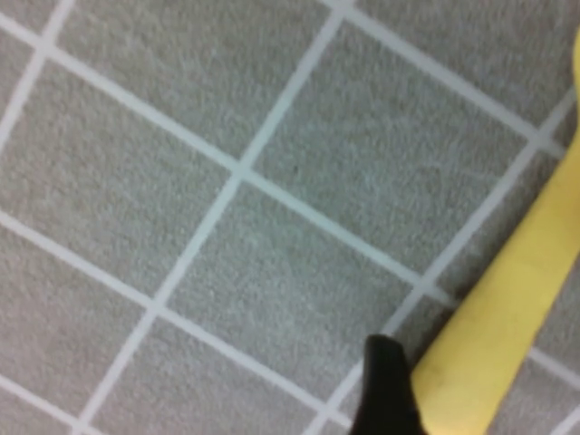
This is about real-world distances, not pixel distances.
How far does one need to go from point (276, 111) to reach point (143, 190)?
1.36 inches

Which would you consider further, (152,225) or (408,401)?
(152,225)

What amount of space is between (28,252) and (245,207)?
5.1cm

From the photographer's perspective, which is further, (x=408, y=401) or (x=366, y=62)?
(x=366, y=62)

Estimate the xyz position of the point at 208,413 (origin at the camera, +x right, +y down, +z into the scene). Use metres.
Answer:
(-0.019, 0.045, 0.134)

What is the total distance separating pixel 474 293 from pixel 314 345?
0.04 meters

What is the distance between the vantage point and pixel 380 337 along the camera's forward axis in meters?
0.11

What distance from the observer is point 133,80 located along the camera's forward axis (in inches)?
4.60

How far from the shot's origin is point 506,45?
111 mm

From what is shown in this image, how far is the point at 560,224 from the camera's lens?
112 millimetres

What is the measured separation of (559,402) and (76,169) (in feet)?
0.40

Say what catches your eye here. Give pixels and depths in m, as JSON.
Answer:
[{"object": "yellow knife", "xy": [503, 309], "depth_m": 0.116}]

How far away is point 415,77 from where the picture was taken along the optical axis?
0.372 feet

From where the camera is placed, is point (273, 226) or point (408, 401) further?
point (273, 226)

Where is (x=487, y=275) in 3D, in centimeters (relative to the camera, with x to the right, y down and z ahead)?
(4.2, 1.0, 11.6)

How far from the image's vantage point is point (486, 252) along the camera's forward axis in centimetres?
12.0

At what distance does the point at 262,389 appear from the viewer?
5.20 inches

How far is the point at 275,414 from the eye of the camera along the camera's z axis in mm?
133
